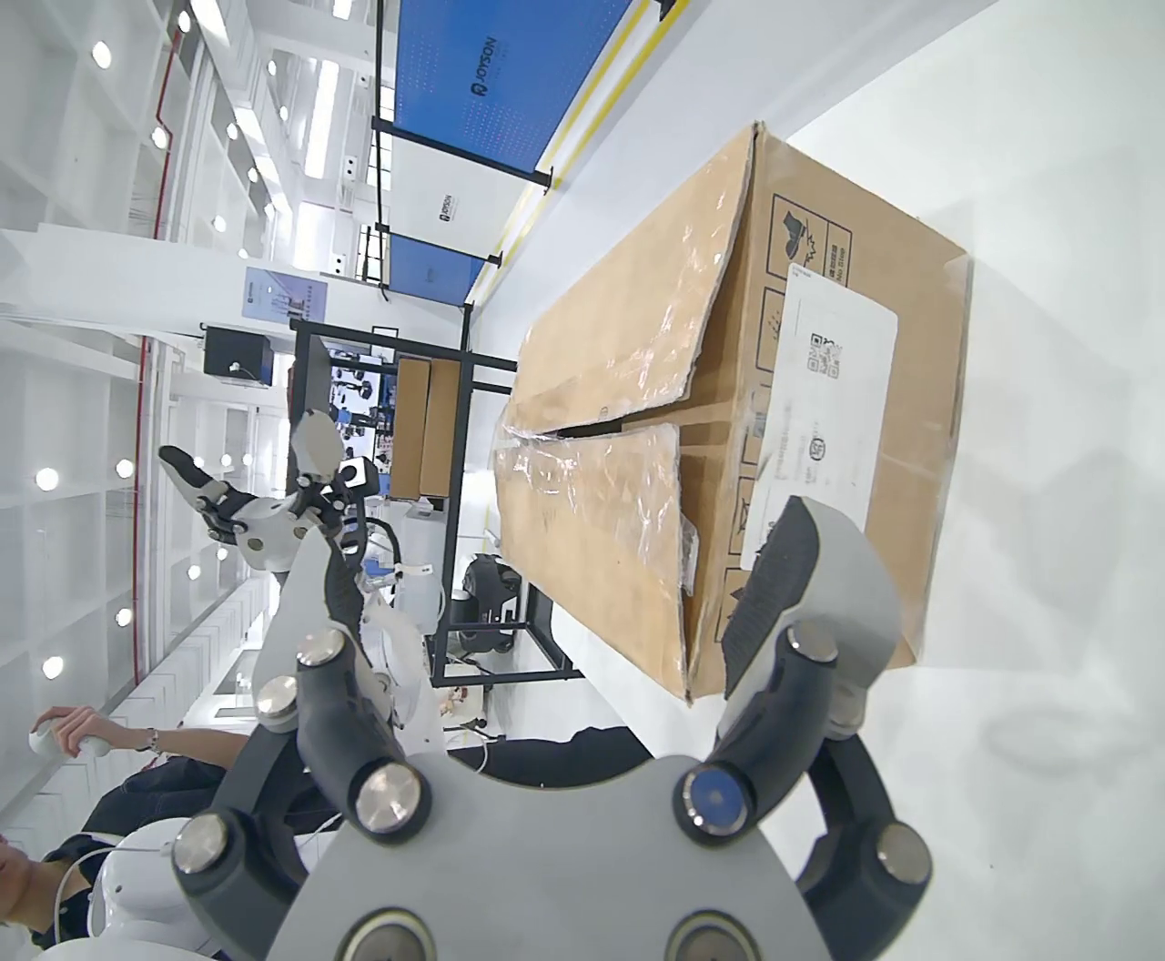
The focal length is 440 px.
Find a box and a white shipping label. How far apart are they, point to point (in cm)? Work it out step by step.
Box: pixel (673, 399), depth ≈ 17.3 cm
White shipping label: pixel (835, 345), depth ≈ 19.2 cm
Offset in the image plane ≈ 8.1 cm
Depth offset = 19.2 − 17.3 = 1.9 cm
Total distance = √(offset in the image plane² + depth offset²) = √(8.1² + 1.9²) = 8.3 cm
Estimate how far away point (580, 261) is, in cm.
186.2
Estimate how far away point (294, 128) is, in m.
4.331
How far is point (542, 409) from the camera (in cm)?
34.6
